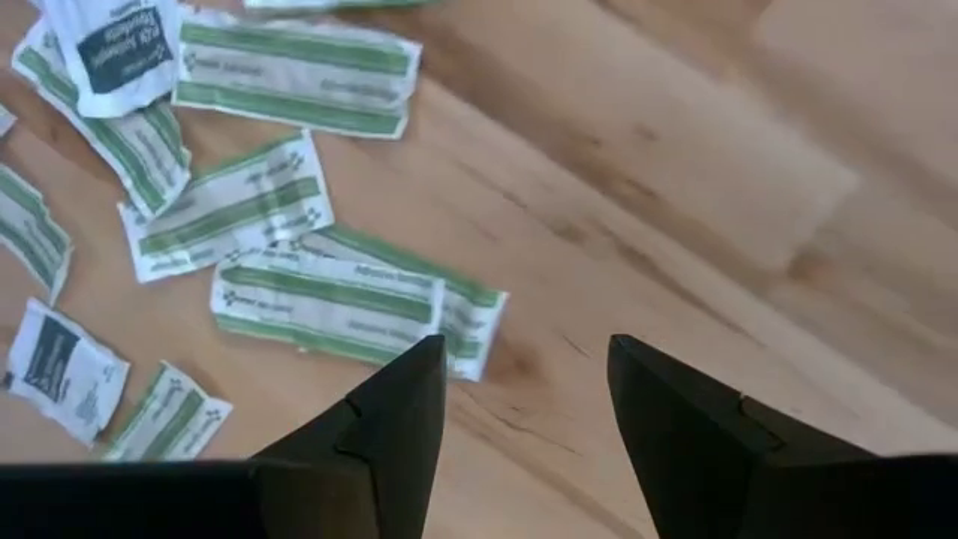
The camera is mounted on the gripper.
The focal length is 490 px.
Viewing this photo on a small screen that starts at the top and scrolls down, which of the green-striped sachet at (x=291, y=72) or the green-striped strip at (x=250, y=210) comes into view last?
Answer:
the green-striped strip
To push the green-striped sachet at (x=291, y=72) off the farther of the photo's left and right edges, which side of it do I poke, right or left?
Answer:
left
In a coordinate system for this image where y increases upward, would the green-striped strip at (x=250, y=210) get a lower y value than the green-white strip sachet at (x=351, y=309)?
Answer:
no
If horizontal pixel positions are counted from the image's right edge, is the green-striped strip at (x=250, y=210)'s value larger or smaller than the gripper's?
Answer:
larger
